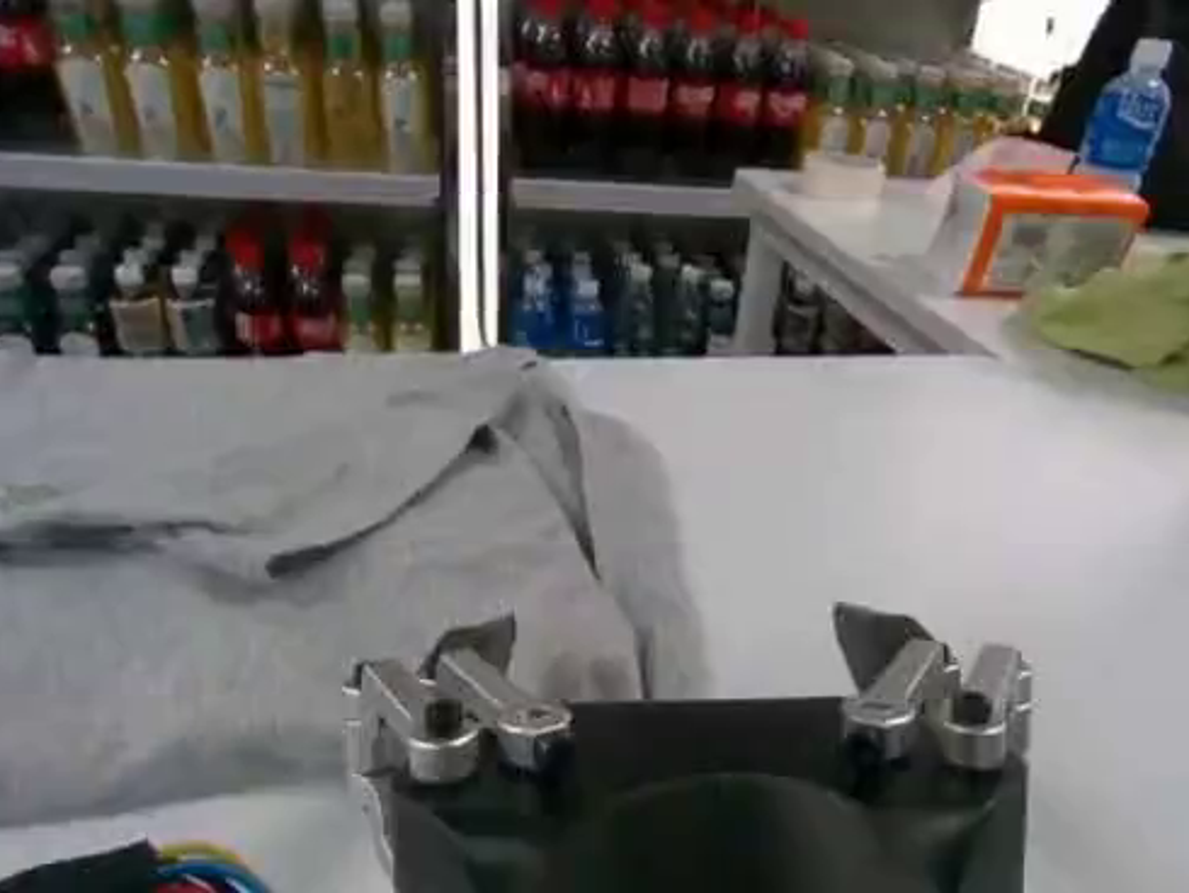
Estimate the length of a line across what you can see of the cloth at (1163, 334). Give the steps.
Actual size ≈ 9.5 cm
Opposite edges: (1158, 257), (1168, 388)
Size in the image = √((1168 − 1158)² + (388 − 257)²) = 131 px
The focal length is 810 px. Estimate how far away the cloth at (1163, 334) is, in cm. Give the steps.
Distance = focal length × actual size / size in the image = 810 × 9.5 / 131 = 58.7 cm
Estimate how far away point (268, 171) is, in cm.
101.8
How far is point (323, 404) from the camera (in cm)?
38.7
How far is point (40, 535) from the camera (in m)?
0.284
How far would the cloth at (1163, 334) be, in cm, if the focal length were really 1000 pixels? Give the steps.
Distance = focal length × actual size / size in the image = 1000 × 9.5 / 131 = 72.5 cm
